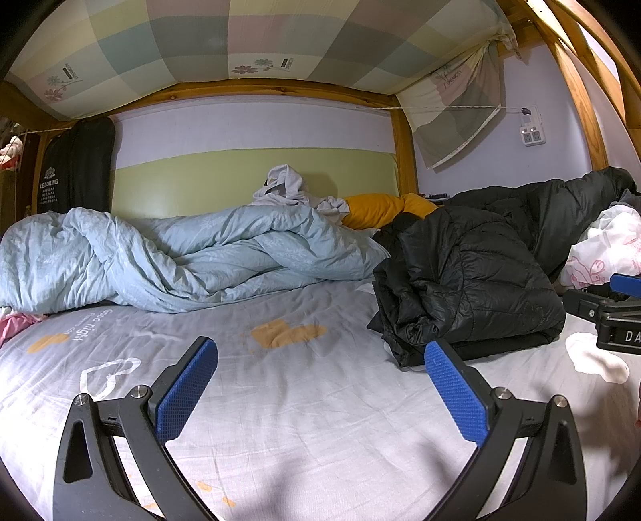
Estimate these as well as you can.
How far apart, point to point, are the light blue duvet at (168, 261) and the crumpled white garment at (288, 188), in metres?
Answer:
0.522 m
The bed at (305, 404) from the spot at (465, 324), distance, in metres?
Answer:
0.188 m
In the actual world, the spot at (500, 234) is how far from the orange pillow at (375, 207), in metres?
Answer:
0.733 m
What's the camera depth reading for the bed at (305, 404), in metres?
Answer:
0.232 m
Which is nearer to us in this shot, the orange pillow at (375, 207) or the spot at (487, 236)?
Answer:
the spot at (487, 236)
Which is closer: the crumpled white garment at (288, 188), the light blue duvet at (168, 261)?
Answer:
the light blue duvet
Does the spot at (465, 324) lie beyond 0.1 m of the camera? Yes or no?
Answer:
yes
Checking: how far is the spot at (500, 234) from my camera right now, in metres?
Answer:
0.286 m
